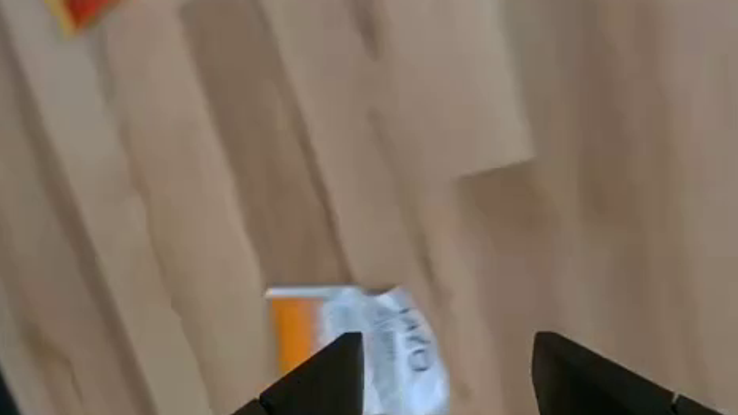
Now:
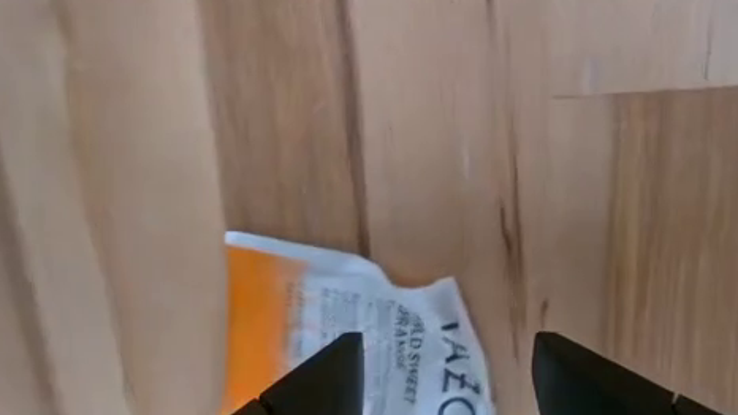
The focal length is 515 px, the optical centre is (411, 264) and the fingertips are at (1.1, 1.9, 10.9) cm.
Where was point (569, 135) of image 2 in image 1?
[440, 200]
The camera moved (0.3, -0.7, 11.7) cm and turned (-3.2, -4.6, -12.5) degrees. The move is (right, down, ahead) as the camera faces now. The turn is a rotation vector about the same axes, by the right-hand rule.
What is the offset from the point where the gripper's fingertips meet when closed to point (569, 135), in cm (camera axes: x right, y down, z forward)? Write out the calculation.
Same point in image 1: (440, 200)
Lens distortion: small
Without the rotation = (440, 200) rotated by (3.2, 4.6, 12.5) degrees = (498, 183)
Disparity in x = 498 - 569 = -71 px
Pixels from centre = 498 - 411 = 87 px
Depth = (focal length × move right - pixels from centre × move ahead) / disparity = (515 × 0.3 - 87 × 11.7) / (-71) = (154.5 - 1017.9) / (-71) = -863.4 / (-71) = 12.2 cm
Right of the camera = (x - centre x) × depth / focal length = (569 - 411) × 12.2 / 515 = 3.7 cm
Down from the camera = (y - centre y) × depth / focal length = (135 - 264) × 12.2 / 515 = -3.1 cm
Offset = (right, down, depth) - fingertips = (3.7, -3.1, 12.2) - (1.1, 1.9, 10.9) = (2.6, -5.0, 1.3) cm
Between the fingers? no
